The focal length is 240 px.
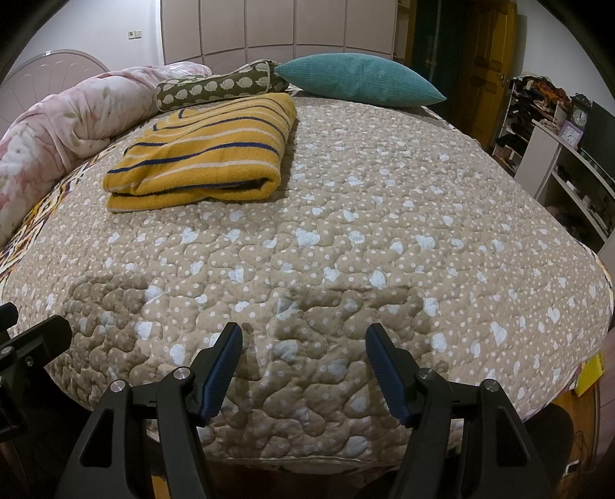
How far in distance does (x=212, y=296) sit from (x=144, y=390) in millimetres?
83

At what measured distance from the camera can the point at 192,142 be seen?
7.62 inches

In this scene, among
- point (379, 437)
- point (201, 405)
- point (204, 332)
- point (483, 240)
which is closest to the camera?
point (201, 405)

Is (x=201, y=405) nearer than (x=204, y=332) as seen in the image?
Yes

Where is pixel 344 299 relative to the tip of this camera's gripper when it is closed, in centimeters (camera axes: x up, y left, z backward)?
(1.4, -2.5, -1.7)

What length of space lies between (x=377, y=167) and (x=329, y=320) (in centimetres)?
20.4

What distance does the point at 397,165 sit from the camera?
264 millimetres

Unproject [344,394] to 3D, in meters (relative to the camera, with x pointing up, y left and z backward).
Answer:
(-0.072, -0.023, -0.115)

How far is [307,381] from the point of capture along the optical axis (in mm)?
119

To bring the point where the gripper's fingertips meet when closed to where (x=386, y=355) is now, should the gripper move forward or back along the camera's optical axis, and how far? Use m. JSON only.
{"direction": "back", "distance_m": 0.040}

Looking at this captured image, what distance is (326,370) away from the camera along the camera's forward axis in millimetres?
122

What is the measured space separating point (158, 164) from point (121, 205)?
2.75 inches

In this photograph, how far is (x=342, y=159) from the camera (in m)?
0.27

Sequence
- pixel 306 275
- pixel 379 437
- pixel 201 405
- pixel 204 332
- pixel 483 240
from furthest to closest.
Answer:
pixel 483 240
pixel 306 275
pixel 204 332
pixel 379 437
pixel 201 405

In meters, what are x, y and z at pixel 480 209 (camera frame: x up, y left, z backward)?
(0.064, -0.205, -0.213)

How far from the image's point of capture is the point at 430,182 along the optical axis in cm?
24.0

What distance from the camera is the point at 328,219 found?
0.19 meters

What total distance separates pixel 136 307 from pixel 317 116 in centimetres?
43.0

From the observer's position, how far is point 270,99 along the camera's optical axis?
9.79 inches

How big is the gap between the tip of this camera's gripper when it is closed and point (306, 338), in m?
0.007

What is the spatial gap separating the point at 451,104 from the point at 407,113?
2837mm

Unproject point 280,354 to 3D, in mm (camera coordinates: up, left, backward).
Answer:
(-51, 13, -126)

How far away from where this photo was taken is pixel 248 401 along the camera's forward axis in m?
0.11

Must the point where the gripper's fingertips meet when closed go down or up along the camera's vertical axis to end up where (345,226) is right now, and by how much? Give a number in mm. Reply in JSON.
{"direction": "up", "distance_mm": 67}

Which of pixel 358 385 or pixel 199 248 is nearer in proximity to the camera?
pixel 358 385

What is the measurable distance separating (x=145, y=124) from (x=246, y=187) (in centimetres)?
62.3

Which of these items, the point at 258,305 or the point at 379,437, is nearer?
the point at 379,437
